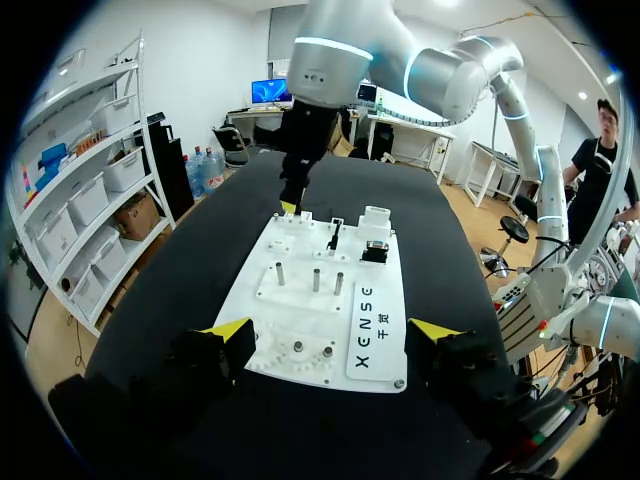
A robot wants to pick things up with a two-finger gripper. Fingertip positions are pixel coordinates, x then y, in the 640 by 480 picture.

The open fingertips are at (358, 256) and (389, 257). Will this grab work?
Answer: Yes

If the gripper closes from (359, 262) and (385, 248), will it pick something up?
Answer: Yes

